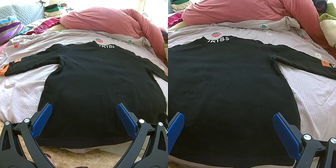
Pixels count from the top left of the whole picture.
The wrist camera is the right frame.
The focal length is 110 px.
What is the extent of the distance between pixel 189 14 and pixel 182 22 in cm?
36.4

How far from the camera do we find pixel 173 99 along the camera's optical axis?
182 millimetres

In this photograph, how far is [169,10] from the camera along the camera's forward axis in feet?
3.771

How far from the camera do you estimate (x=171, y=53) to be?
331 mm

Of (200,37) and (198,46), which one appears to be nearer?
(198,46)

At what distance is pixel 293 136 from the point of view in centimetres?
7.7

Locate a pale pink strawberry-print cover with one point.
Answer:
[324, 94]

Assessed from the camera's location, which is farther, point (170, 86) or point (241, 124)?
point (170, 86)

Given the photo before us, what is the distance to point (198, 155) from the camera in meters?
0.143

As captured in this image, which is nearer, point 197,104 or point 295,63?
point 197,104

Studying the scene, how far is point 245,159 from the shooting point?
0.151 metres

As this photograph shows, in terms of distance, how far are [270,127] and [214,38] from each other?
46.9 cm

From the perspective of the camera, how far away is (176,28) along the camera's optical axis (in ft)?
2.094

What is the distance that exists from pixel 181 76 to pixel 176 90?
51 millimetres

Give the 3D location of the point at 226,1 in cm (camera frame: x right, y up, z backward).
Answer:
(-12.4, 49.4, -50.3)

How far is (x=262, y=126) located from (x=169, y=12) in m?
2.111

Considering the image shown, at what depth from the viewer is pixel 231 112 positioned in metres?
0.189

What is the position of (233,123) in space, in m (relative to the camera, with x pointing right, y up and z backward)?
(-0.029, -0.067, -0.177)
